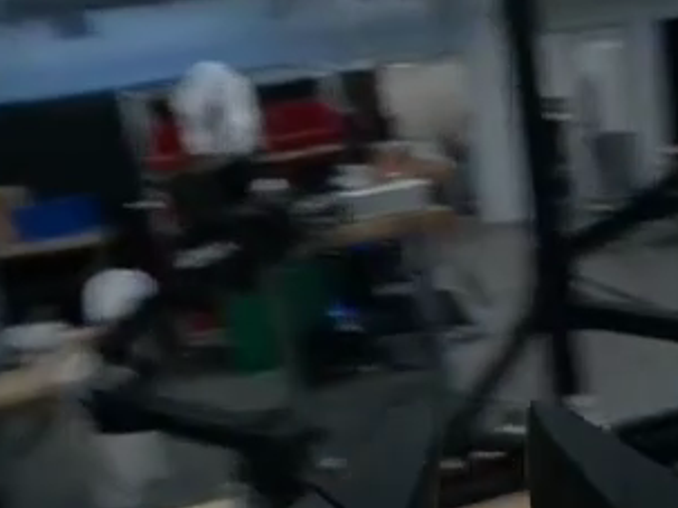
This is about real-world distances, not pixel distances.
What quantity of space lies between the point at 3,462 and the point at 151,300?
1915 mm

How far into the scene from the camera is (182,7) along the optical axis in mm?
4833

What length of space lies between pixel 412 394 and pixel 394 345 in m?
0.354

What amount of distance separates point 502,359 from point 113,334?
19.27 inches

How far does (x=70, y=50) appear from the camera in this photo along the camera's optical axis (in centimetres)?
473.6

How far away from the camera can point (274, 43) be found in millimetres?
4923

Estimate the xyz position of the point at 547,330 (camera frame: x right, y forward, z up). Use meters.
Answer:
(0.258, 0.870, -0.094)

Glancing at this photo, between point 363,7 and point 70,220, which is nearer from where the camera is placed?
point 70,220

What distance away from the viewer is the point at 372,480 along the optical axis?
75 mm

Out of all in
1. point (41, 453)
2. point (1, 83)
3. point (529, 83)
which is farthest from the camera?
point (1, 83)

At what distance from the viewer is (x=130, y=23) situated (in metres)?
4.788

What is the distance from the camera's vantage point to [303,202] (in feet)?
2.368

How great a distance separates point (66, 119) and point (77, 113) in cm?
7.0

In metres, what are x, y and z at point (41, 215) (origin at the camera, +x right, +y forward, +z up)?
(-1.472, 3.849, 0.179)

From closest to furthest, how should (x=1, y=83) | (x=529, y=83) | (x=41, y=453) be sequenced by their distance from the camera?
1. (x=529, y=83)
2. (x=41, y=453)
3. (x=1, y=83)

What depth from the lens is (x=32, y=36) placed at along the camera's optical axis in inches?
185.02

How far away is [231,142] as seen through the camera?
8.425ft

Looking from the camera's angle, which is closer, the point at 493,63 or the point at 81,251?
the point at 81,251

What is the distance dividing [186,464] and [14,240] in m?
1.447

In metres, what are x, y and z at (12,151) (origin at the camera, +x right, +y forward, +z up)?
(-1.754, 4.221, 0.546)

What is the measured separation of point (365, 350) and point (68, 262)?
1.589 metres

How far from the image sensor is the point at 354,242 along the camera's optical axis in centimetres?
277.0

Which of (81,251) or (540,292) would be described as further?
(81,251)
